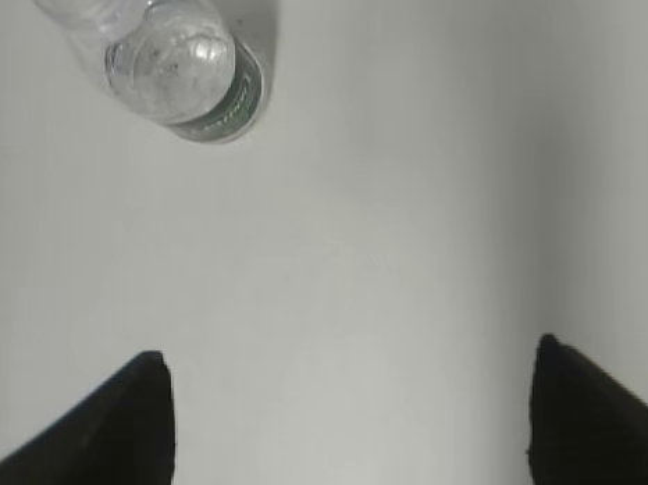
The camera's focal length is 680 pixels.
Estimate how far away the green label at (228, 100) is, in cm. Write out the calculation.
Physical size ≈ 5.5 cm
Edges: (197, 141), (257, 63)
Size in pixels = √((257 − 197)² + (141 − 63)²) = 98 px
Depth = focal length × physical size ÷ size in pixels = 680 × 5.5 ÷ 98 = 38.2 cm
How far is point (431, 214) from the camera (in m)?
0.38
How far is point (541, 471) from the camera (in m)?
0.12
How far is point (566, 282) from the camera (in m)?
0.38
